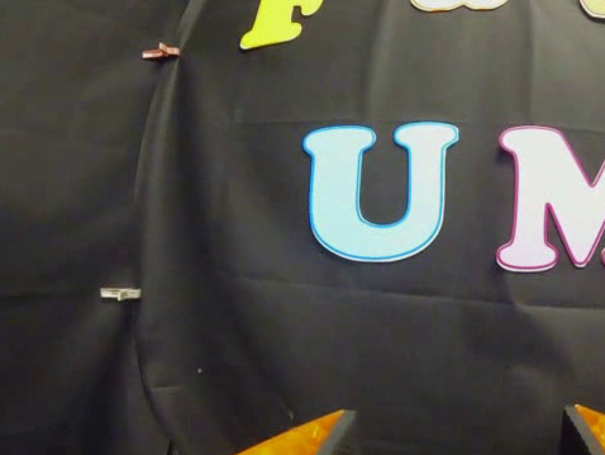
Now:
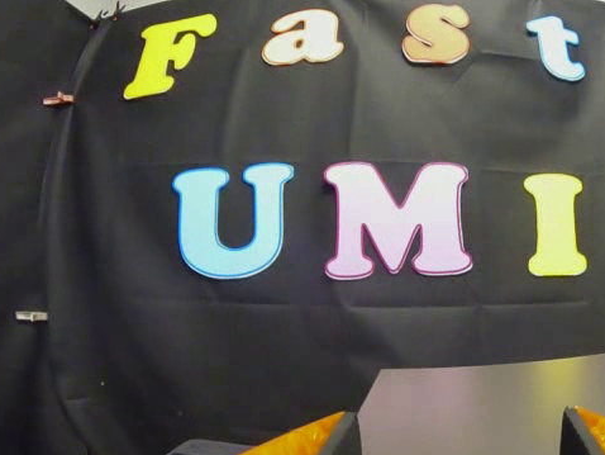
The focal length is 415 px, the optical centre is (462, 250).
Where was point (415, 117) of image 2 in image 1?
[603, 80]
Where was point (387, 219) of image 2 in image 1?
[576, 199]
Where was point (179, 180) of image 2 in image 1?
[311, 139]
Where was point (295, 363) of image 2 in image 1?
[445, 367]
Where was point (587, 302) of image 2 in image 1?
out of view
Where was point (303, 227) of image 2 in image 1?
[469, 203]
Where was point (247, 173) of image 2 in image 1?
[399, 133]
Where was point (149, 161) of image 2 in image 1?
[274, 118]
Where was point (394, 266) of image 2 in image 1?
[581, 258]
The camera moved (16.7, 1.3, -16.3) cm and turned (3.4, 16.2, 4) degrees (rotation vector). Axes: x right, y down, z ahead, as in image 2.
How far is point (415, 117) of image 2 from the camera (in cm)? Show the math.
Match in image 1: (603, 80)
Lens distortion: too large to triangulate
Depth ≈ 102.8 cm
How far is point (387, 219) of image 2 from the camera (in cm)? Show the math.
Match in image 1: (576, 199)
Lens distortion: too large to triangulate
Depth ≈ 99.2 cm
